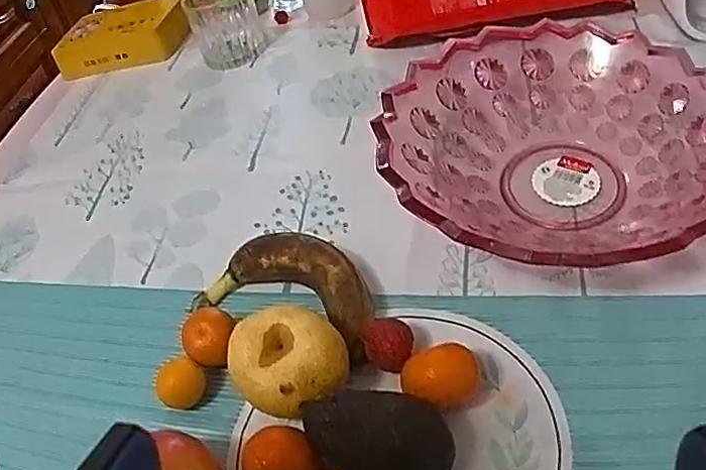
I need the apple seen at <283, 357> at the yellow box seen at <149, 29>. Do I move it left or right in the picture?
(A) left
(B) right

(A) left

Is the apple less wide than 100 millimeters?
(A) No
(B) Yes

(B) Yes

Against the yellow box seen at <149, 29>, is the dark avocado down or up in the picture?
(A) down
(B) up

(A) down

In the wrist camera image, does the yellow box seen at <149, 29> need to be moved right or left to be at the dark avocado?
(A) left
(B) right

(B) right

